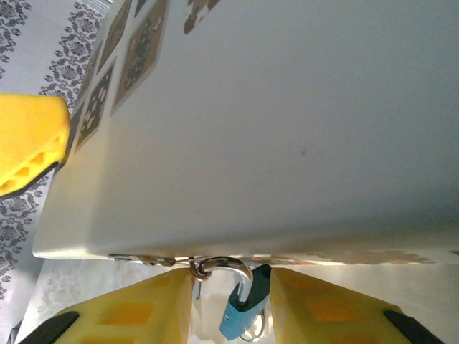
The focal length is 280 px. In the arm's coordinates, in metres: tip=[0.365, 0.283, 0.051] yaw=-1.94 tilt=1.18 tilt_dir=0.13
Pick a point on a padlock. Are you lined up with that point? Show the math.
Padlock: at (244, 309)
Spot straight below the gripper: (231, 281)
Error right in the image ≈ -0.006 m (measured in the arm's xy plane; from this camera angle, the point appears right of the landing spot)
Error up in the image ≈ -0.008 m
Image right, in the arm's axes = (cos(yaw), sin(yaw)) = (cos(-1.94), sin(-1.94)) = (-0.361, -0.933)
Image up, in the arm's axes = (-sin(yaw), cos(yaw)) = (0.933, -0.361)
Move = error right × image right + error up × image up = -0.006 × (-0.361, -0.933) + (-0.008) × (0.933, -0.361) = (-0.005, 0.008) m
New position = tip + move = (0.365, 0.283) + (-0.005, 0.008) = (0.360, 0.291) m
Distance to move = √((-0.005)² + 0.008²) = 0.009 m
Lined up (within 0.02 m)? 0.009 < 0.02, so yes
